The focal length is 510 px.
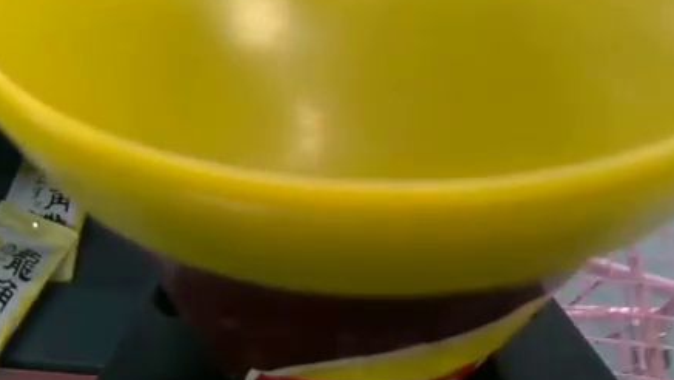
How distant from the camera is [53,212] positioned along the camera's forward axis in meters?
0.573

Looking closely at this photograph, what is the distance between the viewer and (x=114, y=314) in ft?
1.716

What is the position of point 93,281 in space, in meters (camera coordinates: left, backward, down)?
(0.274, -0.544, 0.104)

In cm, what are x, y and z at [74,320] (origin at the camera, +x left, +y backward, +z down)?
(28.5, -52.6, 14.3)

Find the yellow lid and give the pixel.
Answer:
(337, 76)

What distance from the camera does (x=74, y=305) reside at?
53.3 cm

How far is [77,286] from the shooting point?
54.5cm

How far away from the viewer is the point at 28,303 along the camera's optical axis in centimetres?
51.8

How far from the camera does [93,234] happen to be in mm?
571

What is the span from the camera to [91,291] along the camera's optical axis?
1.770 ft

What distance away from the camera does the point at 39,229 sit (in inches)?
22.13
